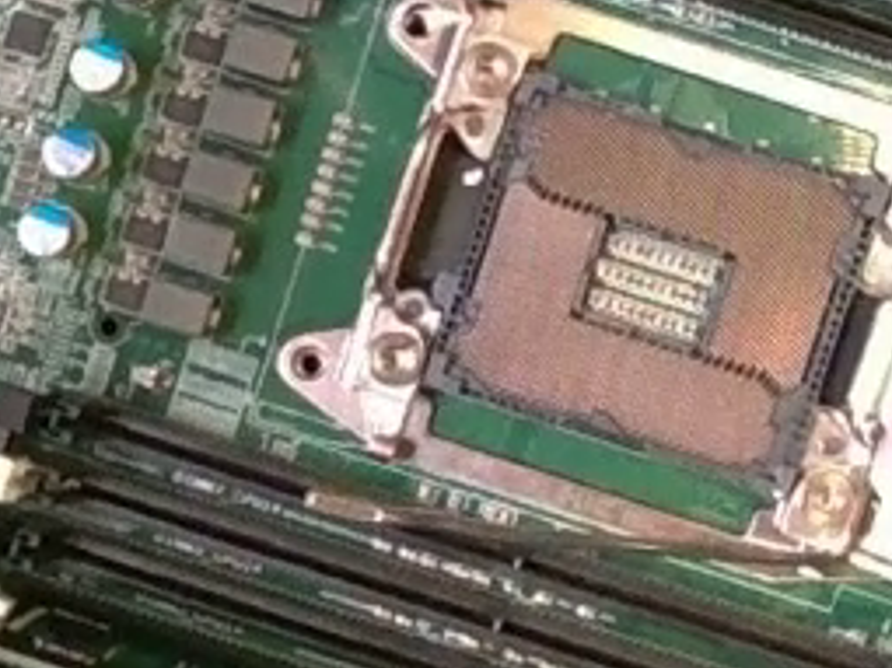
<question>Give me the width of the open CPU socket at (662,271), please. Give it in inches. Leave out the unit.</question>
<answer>2.3</answer>
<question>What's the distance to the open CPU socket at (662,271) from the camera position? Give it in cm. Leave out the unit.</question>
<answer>21.6</answer>
